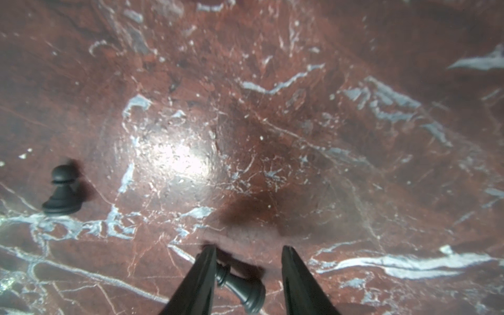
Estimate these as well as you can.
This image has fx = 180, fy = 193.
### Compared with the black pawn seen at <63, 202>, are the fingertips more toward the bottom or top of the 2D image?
bottom

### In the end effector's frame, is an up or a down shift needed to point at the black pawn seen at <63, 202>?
up

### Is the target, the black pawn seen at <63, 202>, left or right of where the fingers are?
left

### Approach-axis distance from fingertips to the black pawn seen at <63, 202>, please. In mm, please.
10

